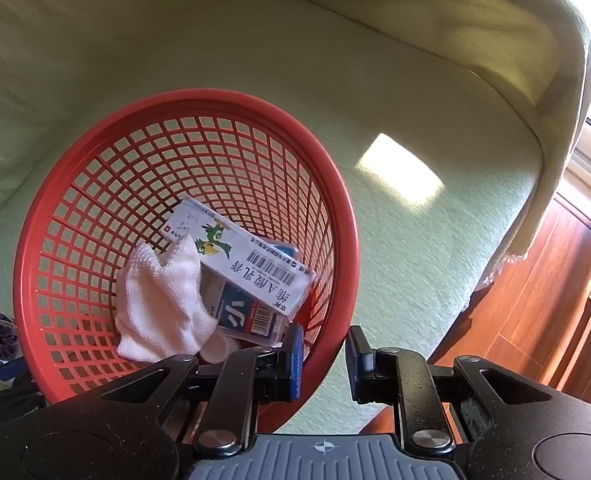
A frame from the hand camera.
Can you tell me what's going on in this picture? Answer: A black gripper hovers over a red plastic basket holding a pale cloth and some small packages, set on a green fabric-covered seat.
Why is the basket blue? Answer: The basket isn't blue; it's red.
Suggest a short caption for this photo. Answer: Robot gripper over a red basket
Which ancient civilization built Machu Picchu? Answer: The Inca
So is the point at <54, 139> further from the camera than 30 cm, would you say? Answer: Yes
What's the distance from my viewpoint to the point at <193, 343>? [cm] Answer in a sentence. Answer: The camera is separated from the point at <193, 343> by 21.5 cm.
